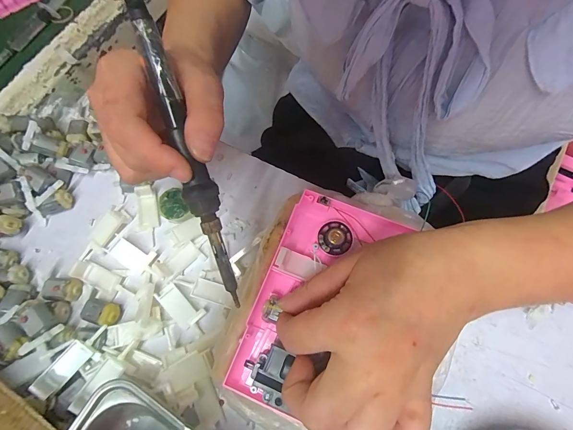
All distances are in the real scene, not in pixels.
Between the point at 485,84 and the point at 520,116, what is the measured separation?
4.0 centimetres

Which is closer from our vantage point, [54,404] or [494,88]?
[494,88]

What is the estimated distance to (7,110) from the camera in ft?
1.102

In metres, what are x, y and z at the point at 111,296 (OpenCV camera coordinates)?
(-0.157, 0.073, 0.280)

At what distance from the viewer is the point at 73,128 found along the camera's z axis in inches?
12.91

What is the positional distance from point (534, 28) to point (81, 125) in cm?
38.7

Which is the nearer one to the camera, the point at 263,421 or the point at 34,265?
the point at 263,421

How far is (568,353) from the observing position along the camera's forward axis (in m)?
0.264

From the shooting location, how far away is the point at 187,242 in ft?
0.959

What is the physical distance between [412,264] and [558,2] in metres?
0.155

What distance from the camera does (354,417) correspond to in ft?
0.522

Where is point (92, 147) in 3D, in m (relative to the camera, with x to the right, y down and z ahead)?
(-0.198, -0.069, 0.319)

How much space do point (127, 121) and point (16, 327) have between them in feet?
0.687

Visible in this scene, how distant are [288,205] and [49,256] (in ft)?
0.763

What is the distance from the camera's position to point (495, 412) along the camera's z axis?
0.247 m

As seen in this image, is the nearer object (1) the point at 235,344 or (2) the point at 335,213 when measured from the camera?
(1) the point at 235,344

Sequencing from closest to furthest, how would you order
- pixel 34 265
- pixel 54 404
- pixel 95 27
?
pixel 54 404, pixel 34 265, pixel 95 27

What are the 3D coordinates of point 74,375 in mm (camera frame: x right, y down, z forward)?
(-166, 125, 244)

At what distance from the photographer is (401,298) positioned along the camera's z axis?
6.51 inches

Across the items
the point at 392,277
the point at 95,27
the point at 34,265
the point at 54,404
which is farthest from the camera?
the point at 95,27

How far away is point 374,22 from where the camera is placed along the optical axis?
198 millimetres

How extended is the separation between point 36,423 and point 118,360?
56mm

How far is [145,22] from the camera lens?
17.4cm
